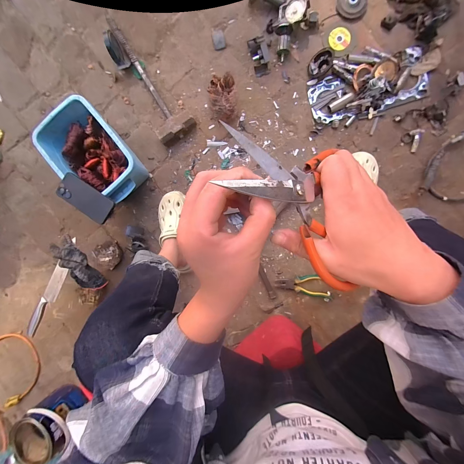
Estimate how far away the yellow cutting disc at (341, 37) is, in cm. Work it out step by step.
Edges: (339, 26), (339, 51)
Actual span ≈ 7.4 cm
Apparent span = 51 − 26 = 25 px
Focal length ≈ 220 px
Distance from the camera = focal length × actual span / apparent span = 220 × 7.4 / 25 = 65.1 cm
